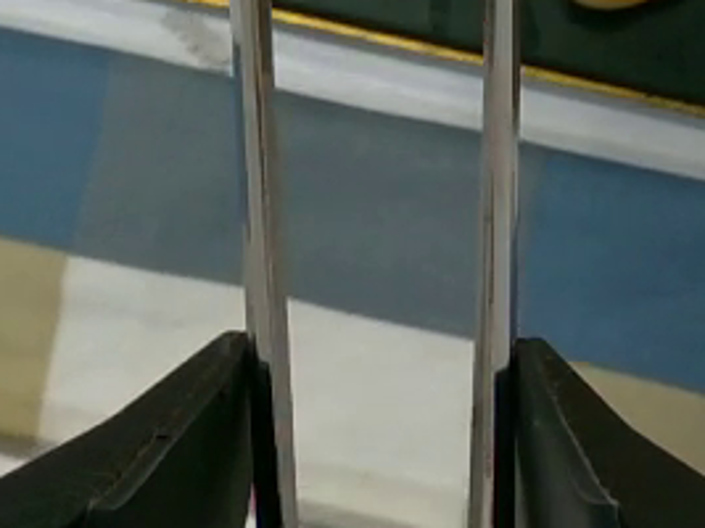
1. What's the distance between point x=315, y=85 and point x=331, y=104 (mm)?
10 mm
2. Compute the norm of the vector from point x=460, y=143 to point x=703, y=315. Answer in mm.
87 mm
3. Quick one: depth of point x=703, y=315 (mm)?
294 mm
